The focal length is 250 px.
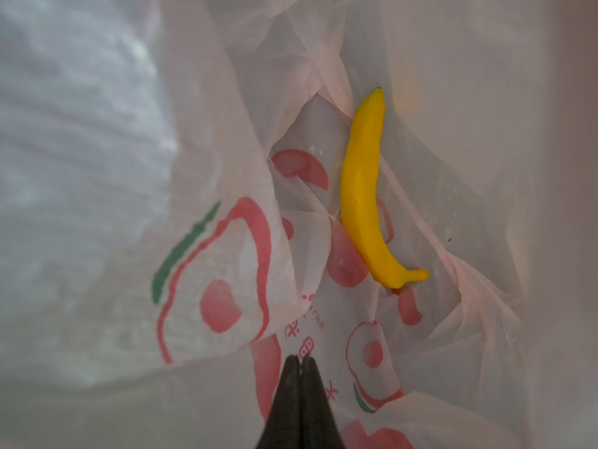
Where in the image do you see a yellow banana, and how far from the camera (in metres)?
(363, 186), 0.243 metres

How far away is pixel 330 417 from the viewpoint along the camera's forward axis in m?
0.06

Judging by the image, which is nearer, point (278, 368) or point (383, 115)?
point (278, 368)

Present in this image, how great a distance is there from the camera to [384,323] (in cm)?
25.4

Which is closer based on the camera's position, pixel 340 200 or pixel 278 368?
pixel 278 368

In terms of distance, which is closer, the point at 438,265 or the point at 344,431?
the point at 344,431

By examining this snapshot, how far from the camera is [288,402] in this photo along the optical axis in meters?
0.07

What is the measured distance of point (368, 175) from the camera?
246 mm

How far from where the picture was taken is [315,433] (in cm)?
6.0

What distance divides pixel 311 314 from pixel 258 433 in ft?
0.30

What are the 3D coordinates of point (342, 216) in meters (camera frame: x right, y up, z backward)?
(0.043, 0.007, -0.248)

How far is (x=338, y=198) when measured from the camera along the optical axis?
0.808 feet

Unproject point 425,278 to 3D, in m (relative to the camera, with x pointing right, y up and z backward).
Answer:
(0.140, -0.056, -0.274)

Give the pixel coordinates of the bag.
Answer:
(223, 272)

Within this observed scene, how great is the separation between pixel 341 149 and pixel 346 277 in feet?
0.39

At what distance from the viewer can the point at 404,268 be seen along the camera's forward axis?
263mm

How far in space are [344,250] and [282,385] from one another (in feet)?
0.57

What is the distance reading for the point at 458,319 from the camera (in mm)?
287

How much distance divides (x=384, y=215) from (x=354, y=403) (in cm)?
17.3
